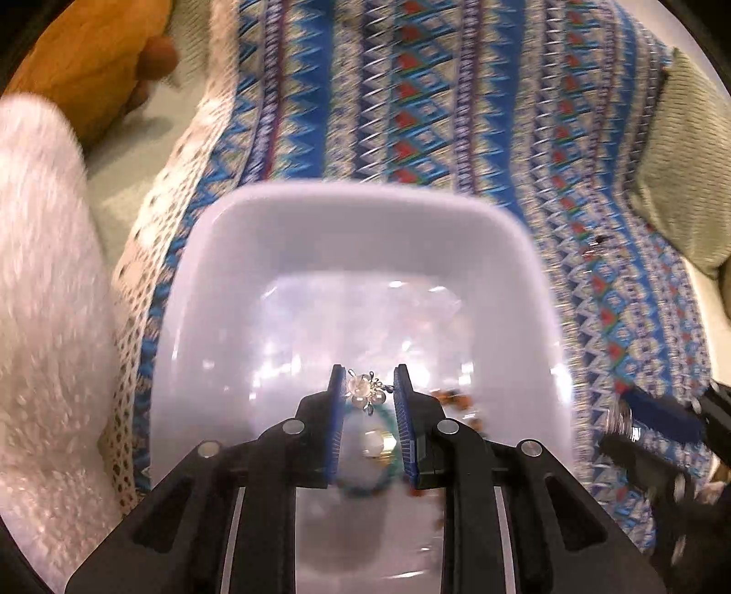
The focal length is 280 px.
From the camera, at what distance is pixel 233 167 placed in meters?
0.206

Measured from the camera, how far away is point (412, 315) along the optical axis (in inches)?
7.92

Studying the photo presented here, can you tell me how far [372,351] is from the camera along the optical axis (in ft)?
0.617

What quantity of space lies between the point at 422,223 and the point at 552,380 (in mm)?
124

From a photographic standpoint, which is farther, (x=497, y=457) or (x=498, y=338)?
(x=498, y=338)

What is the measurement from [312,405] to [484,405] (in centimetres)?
13.6

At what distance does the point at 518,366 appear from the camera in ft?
0.492

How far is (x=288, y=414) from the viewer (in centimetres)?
16.4

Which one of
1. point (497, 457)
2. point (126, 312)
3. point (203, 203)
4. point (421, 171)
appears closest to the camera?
point (497, 457)

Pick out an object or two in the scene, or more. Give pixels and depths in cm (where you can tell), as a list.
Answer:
- cloth [480, 137]: 25.3 cm
- plain glossy white dish [206, 293]: 13.1 cm
- fuzzy sleeve [41, 274]

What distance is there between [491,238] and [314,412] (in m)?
0.152

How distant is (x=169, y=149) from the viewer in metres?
0.176

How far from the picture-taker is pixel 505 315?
0.167m

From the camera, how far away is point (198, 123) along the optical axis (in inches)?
7.72

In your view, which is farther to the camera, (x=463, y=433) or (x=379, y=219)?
(x=379, y=219)

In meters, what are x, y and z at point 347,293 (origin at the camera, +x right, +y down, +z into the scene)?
(-0.012, -0.008, 0.204)

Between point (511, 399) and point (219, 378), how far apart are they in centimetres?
17.3

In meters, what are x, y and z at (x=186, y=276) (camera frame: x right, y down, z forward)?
(-0.090, -0.014, 0.122)
